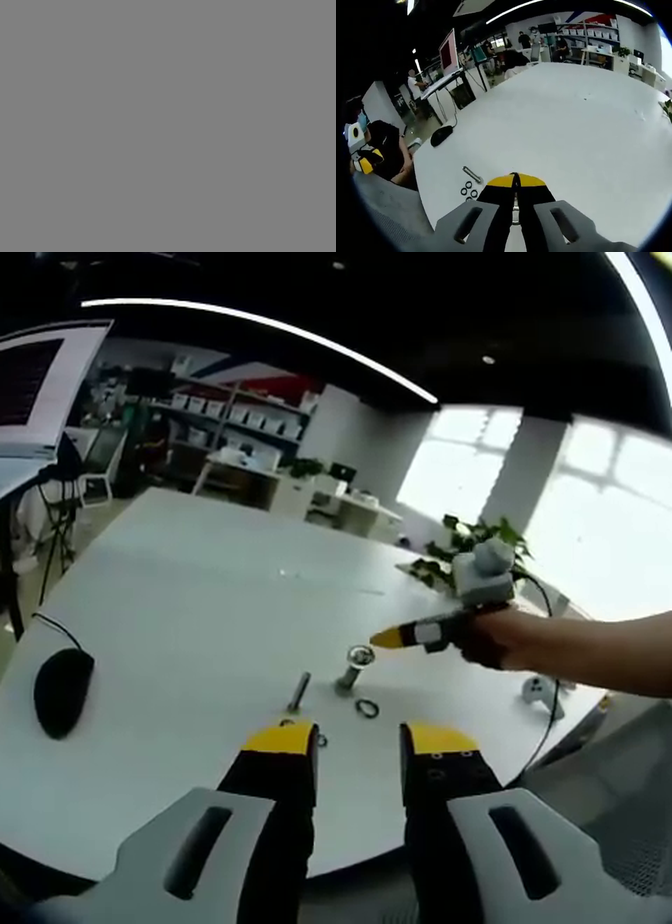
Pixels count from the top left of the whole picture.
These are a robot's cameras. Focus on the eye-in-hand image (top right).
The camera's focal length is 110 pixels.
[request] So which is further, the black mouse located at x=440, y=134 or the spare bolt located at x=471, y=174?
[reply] The black mouse
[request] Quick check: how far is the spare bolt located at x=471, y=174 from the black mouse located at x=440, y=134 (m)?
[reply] 0.265 m
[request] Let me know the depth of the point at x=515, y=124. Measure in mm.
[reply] 326 mm
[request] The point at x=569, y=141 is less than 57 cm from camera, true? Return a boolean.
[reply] True
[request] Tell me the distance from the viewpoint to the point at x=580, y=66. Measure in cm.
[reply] 67.6 cm
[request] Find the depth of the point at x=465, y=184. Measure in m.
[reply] 0.210 m
